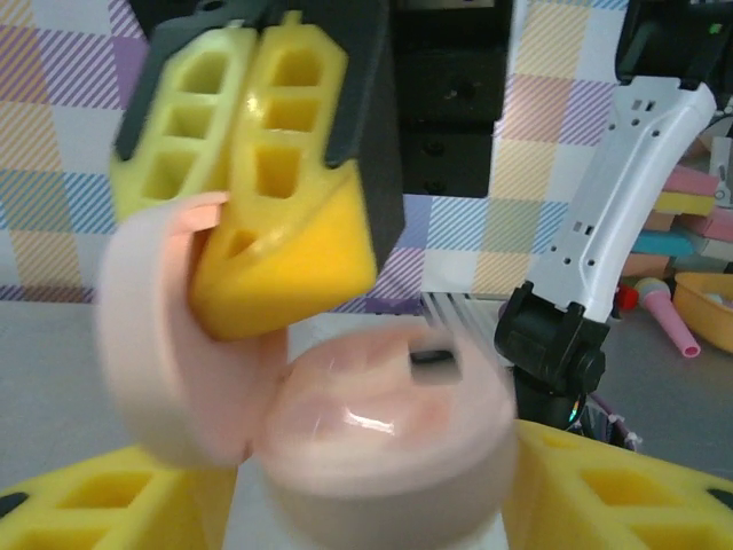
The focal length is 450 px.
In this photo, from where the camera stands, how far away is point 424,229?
0.70m

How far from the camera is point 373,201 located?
0.280 ft

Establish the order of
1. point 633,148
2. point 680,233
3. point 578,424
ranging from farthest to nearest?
point 680,233, point 578,424, point 633,148

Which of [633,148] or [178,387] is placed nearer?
[178,387]

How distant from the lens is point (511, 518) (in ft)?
0.27

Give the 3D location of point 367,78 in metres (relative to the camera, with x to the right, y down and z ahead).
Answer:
(0.001, -0.035, 0.079)

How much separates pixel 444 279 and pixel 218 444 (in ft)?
2.24

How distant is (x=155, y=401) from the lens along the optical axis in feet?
0.21

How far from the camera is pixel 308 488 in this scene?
6.7 centimetres

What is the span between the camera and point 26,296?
0.68m

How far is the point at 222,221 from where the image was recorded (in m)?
0.07

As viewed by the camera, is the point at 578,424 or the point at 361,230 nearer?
the point at 361,230

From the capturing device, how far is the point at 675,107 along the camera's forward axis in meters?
0.33

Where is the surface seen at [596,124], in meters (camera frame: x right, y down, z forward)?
(0.349, -0.225, 0.659)

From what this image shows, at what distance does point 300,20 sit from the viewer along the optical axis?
8.9 cm

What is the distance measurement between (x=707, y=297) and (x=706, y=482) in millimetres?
762

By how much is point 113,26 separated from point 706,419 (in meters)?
0.84

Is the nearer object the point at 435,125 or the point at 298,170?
the point at 298,170

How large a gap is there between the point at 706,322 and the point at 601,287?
44.6 cm

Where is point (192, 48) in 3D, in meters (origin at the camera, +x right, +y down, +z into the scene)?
(-0.035, -0.048, 0.093)

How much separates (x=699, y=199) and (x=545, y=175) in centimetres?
26.8

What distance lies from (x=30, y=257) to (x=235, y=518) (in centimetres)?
55.1

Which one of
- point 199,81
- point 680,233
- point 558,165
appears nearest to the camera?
point 199,81
